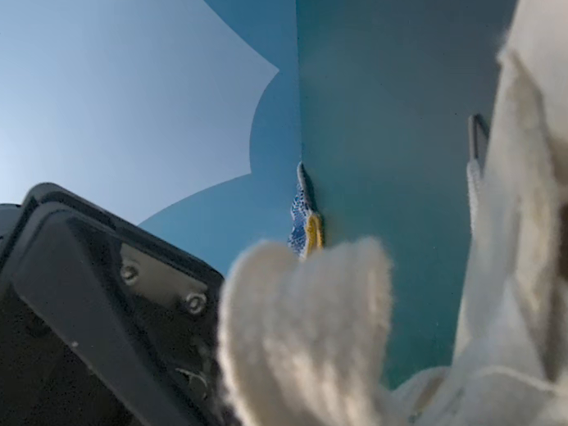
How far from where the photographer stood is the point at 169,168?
70.8cm

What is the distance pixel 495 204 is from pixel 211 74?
1.985 feet

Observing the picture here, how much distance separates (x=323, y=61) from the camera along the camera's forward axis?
1.502ft

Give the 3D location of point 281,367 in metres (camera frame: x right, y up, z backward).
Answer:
(0.000, -0.021, -0.077)

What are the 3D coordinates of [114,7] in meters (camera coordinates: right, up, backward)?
(-0.180, 0.202, -0.615)

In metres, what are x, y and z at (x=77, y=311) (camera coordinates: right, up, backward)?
(-0.045, -0.021, -0.121)

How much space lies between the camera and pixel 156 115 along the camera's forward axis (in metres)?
0.674

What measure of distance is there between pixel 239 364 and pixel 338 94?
356 millimetres

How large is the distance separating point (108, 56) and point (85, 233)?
1.811 ft

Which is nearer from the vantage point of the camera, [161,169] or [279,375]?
[279,375]

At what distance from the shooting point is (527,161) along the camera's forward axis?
0.225 feet

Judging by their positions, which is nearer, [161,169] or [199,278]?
[199,278]

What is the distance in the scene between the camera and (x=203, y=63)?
64.5 centimetres

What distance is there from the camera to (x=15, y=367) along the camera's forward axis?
0.134 meters

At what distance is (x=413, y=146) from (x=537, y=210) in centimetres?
19.2

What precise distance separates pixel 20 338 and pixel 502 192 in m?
0.115

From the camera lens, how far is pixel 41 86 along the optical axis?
651 mm

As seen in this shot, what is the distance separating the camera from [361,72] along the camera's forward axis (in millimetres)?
340

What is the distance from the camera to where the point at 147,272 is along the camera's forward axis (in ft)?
0.462

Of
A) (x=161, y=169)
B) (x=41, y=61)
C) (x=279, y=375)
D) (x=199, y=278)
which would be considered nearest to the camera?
(x=279, y=375)

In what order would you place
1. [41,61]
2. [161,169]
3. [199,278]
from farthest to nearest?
[161,169] → [41,61] → [199,278]

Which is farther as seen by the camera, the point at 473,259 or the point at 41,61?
the point at 41,61

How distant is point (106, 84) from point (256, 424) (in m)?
0.635
